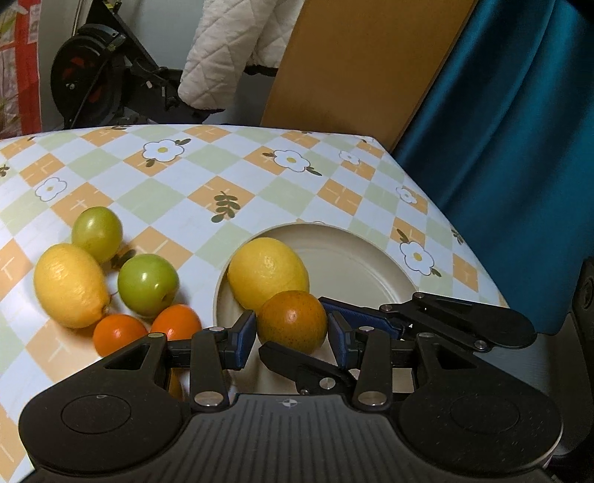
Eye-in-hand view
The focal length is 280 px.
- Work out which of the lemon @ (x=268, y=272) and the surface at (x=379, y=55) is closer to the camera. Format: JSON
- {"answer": "lemon @ (x=268, y=272)"}
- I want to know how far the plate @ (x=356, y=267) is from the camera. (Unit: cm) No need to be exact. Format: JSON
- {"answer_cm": 27}
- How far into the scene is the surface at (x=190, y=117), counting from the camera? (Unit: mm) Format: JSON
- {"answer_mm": 888}
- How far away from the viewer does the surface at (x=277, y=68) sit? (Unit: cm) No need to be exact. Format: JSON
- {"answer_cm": 64}
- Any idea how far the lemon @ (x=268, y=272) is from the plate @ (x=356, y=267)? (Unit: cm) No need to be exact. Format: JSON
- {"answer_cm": 12}
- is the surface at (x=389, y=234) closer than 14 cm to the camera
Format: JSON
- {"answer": false}
